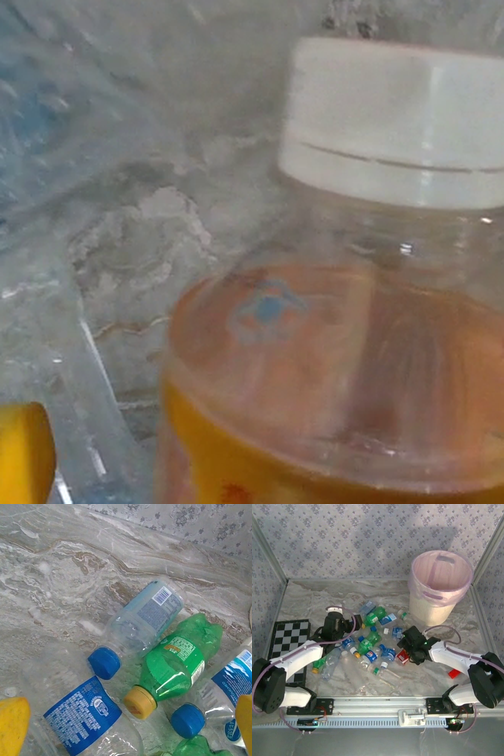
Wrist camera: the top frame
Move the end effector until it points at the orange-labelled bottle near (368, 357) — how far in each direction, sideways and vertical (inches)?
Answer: Right by 0.3 in / up by 0.8 in.
